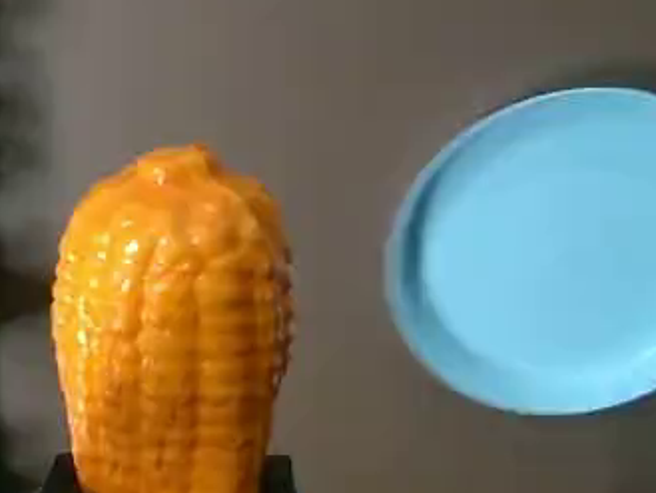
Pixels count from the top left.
The photo places the orange corn at x=172, y=376 at a depth of 12.7 cm.
The photo places the spot at pixel x=218, y=92 at a depth of 39.5 cm.
The photo places the spot at pixel x=108, y=326 at a depth of 12.7 cm.
The photo places the spot at pixel x=463, y=368 at a depth of 45.5 cm.
